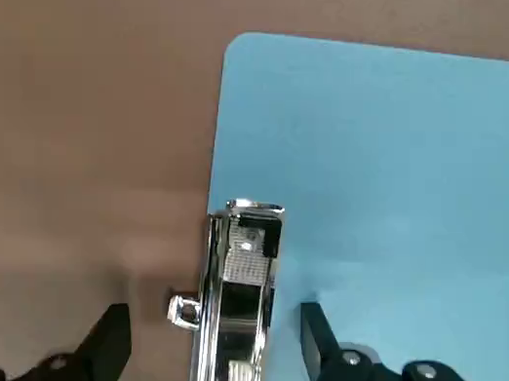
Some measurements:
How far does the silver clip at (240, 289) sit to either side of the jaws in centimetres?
right by 0.9 centimetres
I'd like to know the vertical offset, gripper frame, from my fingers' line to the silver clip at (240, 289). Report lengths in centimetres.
up by 1.5 centimetres
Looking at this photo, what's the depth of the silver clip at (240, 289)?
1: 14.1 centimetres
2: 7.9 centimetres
1
